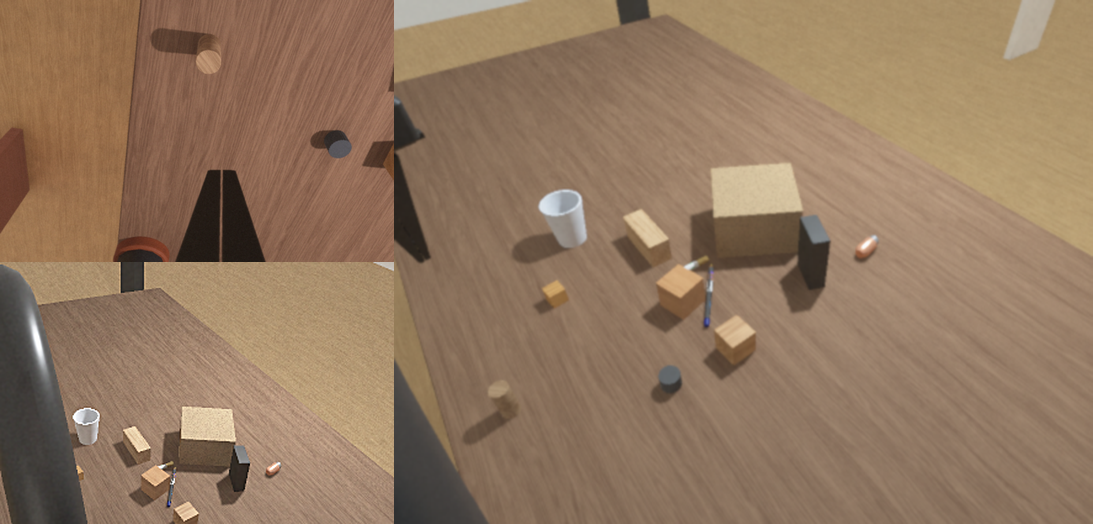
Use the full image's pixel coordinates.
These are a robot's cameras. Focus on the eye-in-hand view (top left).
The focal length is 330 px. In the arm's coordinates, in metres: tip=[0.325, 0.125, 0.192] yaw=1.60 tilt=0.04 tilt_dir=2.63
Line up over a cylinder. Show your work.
Cylinder: pixel (208, 54)
Going straight down, the gripper lands at: (218, 20)
Offset right in the picture ≈ -0.010 m
Offset up in the picture ≈ -0.019 m
Picture right, in the arm's axes = (cos(yaw), sin(yaw)) = (cos(1.60), sin(1.60)) = (-0.029, 1.000)
Picture up, in the arm's axes = (-sin(yaw), cos(yaw)) = (-1.000, -0.029)
Move = offset right × picture right + offset up × picture up = -0.010 × (-0.029, 1.000) + (-0.019) × (-1.000, -0.029) = (0.019, -0.009) m
Goal = tip + move = (0.325, 0.125) + (0.019, -0.009) = (0.344, 0.116) m
Distance to move = √(0.019² + (-0.009)²) = 0.021 m
Already lined up (within 0.02 m)? 0.021 ≥ 0.02, so no
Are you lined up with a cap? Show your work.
Cap: pixel (338, 144)
Going straight down, the gripper lands at: (218, 20)
Offset right in the picture ≈ 0.152 m
Offset up in the picture ≈ -0.145 m
Picture right, in the arm's axes = (cos(yaw), sin(yaw)) = (cos(1.60), sin(1.60)) = (-0.029, 1.000)
Picture up, in the arm's axes = (-sin(yaw), cos(yaw)) = (-1.000, -0.029)
Move = offset right × picture right + offset up × picture up = 0.152 × (-0.029, 1.000) + (-0.145) × (-1.000, -0.029) = (0.141, 0.156) m
Goal = tip + move = (0.325, 0.125) + (0.141, 0.156) = (0.466, 0.281) m
Distance to move = √(0.141² + 0.156²) = 0.210 m
Lined up (within 0.02 m)? 0.210 ≥ 0.02, so no
